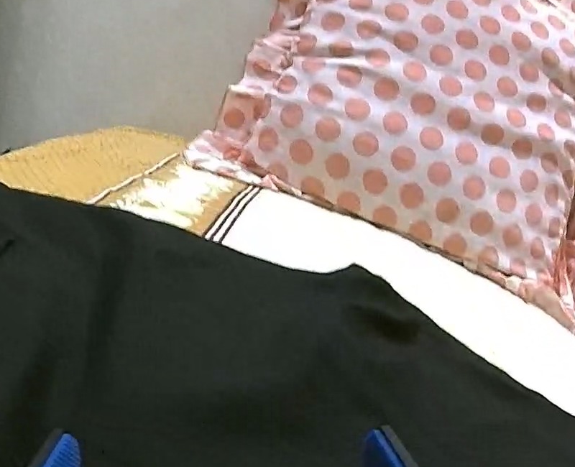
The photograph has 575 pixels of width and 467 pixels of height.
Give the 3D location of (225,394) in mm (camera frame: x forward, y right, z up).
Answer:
(163, -24, -62)

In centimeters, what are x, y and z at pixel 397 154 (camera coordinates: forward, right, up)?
(48.2, 12.4, 9.1)

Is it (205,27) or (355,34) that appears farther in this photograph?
(205,27)

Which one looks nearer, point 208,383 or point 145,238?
point 208,383

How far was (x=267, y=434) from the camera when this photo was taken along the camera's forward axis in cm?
15.4

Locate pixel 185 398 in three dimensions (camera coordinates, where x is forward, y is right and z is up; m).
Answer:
(0.154, -0.038, -0.061)

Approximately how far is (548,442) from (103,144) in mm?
517

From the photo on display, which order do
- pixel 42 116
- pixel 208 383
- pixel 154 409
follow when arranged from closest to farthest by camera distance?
pixel 154 409 → pixel 208 383 → pixel 42 116

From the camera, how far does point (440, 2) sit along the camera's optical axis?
0.471 m

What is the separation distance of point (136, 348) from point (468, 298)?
1.106 feet

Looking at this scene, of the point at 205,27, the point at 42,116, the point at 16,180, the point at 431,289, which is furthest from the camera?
the point at 42,116

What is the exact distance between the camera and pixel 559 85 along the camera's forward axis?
472 millimetres

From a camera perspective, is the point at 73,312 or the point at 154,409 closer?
the point at 154,409

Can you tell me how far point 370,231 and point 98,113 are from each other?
19.02 inches

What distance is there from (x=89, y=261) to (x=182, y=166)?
0.960 ft

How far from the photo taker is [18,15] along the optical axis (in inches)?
24.68

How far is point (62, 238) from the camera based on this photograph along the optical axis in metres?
0.216

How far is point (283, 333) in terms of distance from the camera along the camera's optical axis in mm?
204

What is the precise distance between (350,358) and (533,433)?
0.384 ft

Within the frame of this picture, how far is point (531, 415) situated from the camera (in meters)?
0.211

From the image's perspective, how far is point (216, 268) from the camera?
0.786 ft

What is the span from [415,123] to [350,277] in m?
0.277

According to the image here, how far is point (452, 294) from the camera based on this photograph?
1.312ft
